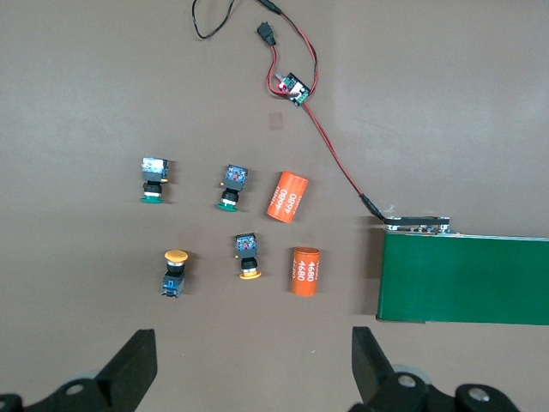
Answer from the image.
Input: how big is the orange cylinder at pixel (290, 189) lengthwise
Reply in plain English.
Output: Around 0.080 meters long.
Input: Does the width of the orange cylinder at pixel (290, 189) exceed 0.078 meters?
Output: No.
